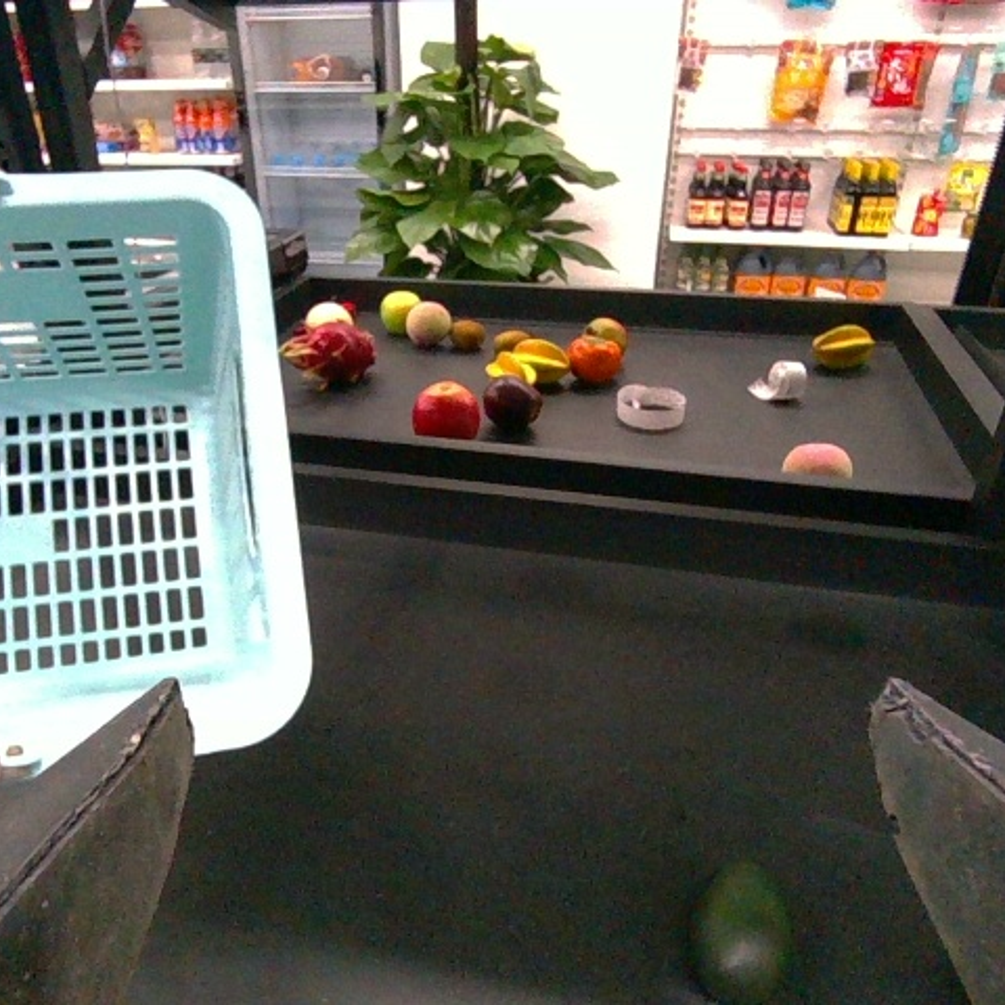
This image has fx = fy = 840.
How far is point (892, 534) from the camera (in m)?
0.830
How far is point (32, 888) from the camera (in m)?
0.068
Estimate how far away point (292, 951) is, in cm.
54.0
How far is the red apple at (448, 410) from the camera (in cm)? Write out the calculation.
Actual size ≈ 9.2 cm
Opposite edges: (413, 410), (480, 410)
Size in pixels = 480 − 413 = 67 px
Depth = focal length × actual size ÷ size in pixels = 840 × 9.2 ÷ 67 = 115.3 cm
